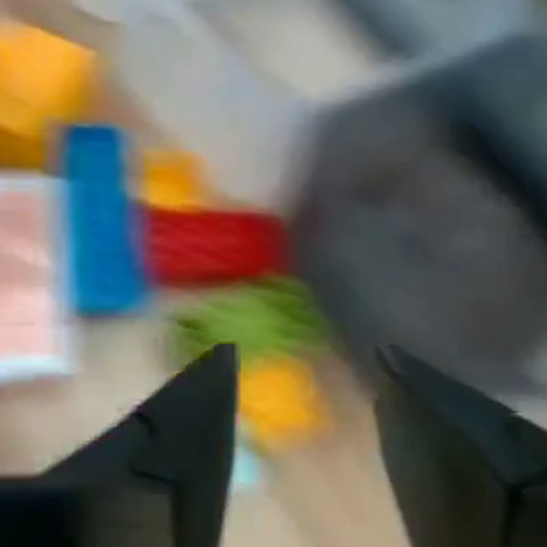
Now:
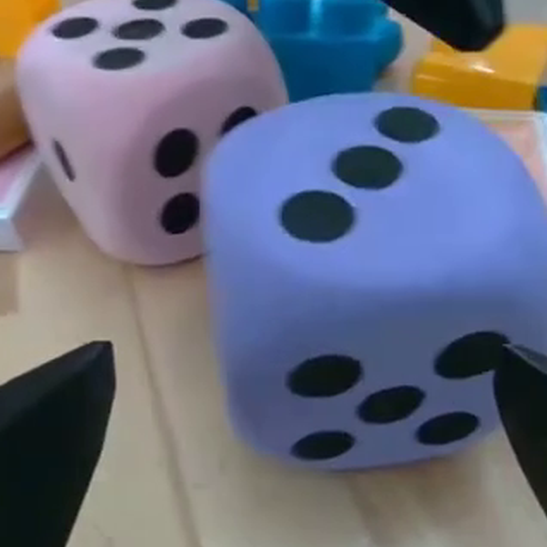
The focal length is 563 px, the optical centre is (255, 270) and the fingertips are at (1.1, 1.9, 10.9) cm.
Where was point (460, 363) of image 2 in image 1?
out of view
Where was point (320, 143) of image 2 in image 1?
out of view
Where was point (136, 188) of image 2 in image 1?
out of view
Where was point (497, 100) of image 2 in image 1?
[15, 154]
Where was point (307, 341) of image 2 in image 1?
out of view
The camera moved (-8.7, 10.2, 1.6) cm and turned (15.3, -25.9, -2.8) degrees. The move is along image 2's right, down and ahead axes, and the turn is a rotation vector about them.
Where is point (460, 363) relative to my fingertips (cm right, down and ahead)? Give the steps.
Same point in image 1: out of view, so can't triangulate
Depth ≈ 12.5 cm
Right of the camera = (x − centre x) × depth / focal length = (460 − 255) × 12.5 / 563 = 4.6 cm
Down from the camera = (y − centre y) × depth / focal length = (363 − 270) × 12.5 / 563 = 2.1 cm
Offset = (right, down, depth) − fingertips = (4.6, 2.1, 12.5) − (1.1, 1.9, 10.9) = (3.5, 0.2, 1.6) cm
Is that point where the fingertips would close? maybe
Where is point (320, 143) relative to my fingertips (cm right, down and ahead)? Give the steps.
Same point in image 1: out of view, so can't triangulate
Depth ≈ 13.5 cm
Right of the camera = (x − centre x) × depth / focal length = (320 − 255) × 13.5 / 563 = 1.6 cm
Down from the camera = (y − centre y) × depth / focal length = (143 − 270) × 13.5 / 563 = -3.0 cm
Offset = (right, down, depth) − fingertips = (1.6, -3.0, 13.5) − (1.1, 1.9, 10.9) = (0.5, -4.9, 2.6) cm
Is that point where the fingertips would close? no
